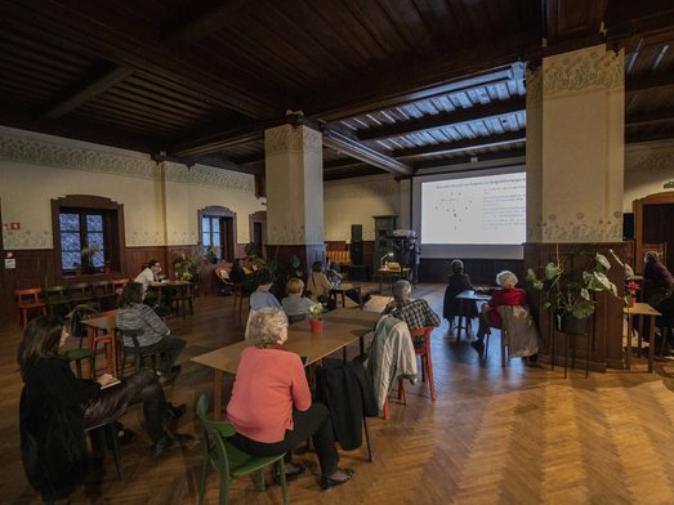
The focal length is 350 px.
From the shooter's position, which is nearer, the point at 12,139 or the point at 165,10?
the point at 165,10

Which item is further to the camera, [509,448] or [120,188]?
[120,188]

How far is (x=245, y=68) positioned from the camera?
4.87 meters

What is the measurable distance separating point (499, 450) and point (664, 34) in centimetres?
431

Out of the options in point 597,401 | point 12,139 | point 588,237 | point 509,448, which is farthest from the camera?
point 12,139

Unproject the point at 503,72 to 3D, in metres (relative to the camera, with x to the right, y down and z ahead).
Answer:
(2.07, -2.23, 4.34)

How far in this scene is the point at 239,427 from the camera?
1.76 m

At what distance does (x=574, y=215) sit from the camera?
146 inches

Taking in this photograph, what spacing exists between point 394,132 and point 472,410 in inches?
225

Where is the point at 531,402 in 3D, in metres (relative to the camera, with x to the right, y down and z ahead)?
(1.70, 1.31, 3.04)

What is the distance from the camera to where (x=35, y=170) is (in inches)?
263

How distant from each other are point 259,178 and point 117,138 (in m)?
4.01

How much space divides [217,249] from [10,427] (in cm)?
731

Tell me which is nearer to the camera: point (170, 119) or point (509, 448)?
point (509, 448)

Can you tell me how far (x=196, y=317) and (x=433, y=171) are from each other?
7.63 metres

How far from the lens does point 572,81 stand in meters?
3.68

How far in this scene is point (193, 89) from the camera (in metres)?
4.93

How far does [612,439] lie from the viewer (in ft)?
8.07

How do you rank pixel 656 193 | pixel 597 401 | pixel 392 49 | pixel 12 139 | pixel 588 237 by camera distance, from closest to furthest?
pixel 597 401 < pixel 588 237 < pixel 392 49 < pixel 12 139 < pixel 656 193

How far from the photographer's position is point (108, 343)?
377cm

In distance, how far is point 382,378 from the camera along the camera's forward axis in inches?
99.8

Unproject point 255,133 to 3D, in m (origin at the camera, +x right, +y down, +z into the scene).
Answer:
(-1.48, -2.19, 6.53)

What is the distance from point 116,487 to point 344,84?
522 centimetres
